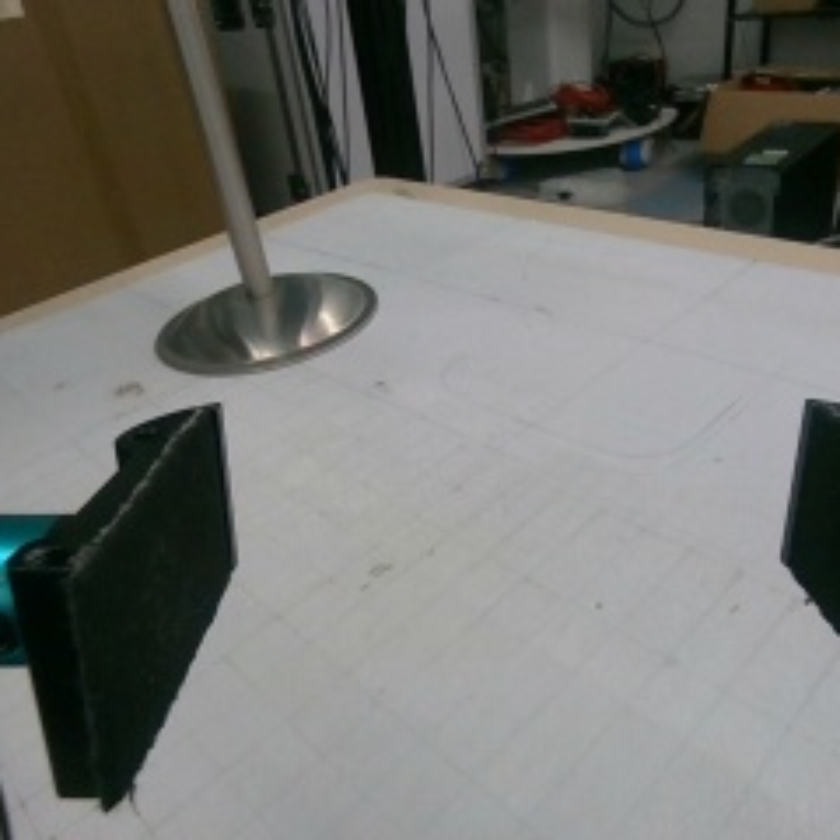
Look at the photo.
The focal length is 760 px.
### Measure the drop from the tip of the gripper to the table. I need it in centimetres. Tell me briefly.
The fingertips are 13.6 cm off the table.

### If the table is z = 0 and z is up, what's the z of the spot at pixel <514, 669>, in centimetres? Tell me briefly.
Relative to the table, the height of the spot at pixel <514, 669> is 0.0 cm.

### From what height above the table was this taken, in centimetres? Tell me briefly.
The camera is 20.3 cm above the table.

